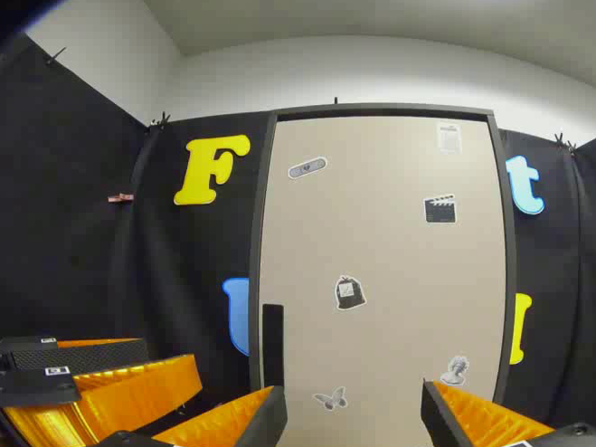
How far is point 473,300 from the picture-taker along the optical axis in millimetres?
312

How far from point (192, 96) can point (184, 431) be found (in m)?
1.691

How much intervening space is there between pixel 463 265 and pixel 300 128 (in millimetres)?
354

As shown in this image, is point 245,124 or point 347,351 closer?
point 347,351

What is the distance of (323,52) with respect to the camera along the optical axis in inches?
52.16

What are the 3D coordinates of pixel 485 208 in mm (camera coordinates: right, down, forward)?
(252, -30, 336)

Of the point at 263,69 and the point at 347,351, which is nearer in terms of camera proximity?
the point at 347,351

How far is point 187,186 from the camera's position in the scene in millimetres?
1018

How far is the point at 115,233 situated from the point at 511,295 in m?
1.197

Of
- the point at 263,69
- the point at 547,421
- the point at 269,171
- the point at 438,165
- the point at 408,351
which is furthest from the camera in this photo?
the point at 263,69

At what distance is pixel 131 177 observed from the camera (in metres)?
1.063

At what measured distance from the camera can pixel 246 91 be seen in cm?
132.2

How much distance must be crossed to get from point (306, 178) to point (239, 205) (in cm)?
56.5

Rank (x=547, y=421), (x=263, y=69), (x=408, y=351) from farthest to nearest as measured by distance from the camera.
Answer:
(x=263, y=69)
(x=547, y=421)
(x=408, y=351)

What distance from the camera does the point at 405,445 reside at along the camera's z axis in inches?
11.24

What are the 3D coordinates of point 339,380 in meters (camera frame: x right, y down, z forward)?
(0.050, 0.246, 0.344)

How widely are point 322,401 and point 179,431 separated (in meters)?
0.339

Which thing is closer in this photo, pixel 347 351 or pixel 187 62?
pixel 347 351

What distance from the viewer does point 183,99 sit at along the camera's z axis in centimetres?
140.7

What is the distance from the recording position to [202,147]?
3.487 feet

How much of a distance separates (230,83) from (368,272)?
1443 millimetres

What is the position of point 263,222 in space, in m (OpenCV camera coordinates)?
(-0.053, -0.003, 0.442)

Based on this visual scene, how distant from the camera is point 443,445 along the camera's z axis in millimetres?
74
